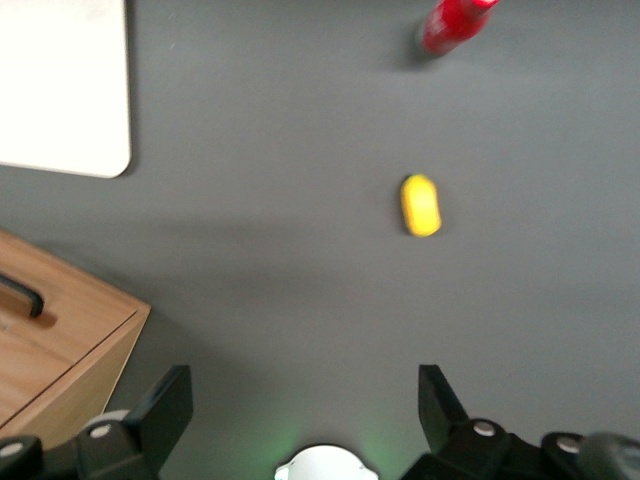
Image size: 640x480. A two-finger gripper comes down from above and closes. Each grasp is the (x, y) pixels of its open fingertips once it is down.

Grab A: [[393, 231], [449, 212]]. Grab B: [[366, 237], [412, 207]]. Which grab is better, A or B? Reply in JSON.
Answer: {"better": "A", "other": "finger_hits_object"}

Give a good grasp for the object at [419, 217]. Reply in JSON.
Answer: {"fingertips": [[395, 208], [439, 200]]}

